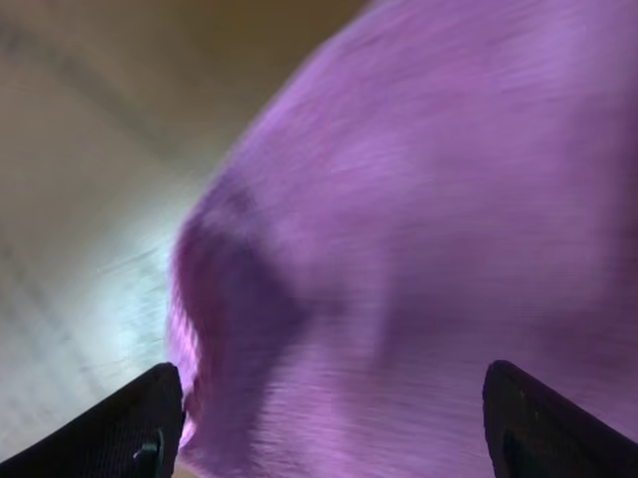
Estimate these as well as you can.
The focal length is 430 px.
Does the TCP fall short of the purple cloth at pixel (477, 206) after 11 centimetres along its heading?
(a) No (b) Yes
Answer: a
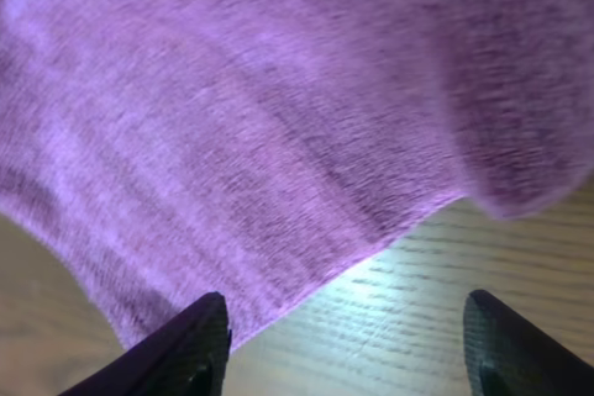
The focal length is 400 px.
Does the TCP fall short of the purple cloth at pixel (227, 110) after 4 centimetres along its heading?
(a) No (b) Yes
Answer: b
